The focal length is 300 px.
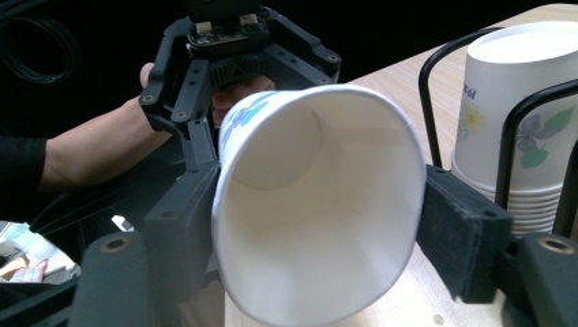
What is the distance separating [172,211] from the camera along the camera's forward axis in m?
0.07

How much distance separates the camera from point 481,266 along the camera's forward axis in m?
0.07

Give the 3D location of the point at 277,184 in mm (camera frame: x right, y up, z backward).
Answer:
(-6, -11, -151)

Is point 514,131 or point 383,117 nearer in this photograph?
point 383,117

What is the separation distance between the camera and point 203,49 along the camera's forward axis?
0.17 m

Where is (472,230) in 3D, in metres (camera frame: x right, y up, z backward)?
(0.042, -0.015, -0.067)

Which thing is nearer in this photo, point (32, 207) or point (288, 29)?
point (288, 29)

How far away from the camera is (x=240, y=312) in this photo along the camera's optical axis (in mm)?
236

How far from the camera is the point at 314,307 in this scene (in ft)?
0.30

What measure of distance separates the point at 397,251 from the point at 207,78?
0.13 metres

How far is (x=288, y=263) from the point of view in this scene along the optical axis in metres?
0.10

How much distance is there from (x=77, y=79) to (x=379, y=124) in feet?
2.89

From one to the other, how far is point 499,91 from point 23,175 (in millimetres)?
471

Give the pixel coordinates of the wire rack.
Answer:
(507, 130)

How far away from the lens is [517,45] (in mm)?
160

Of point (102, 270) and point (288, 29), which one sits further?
point (288, 29)

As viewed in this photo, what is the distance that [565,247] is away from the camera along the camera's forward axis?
6.1 centimetres
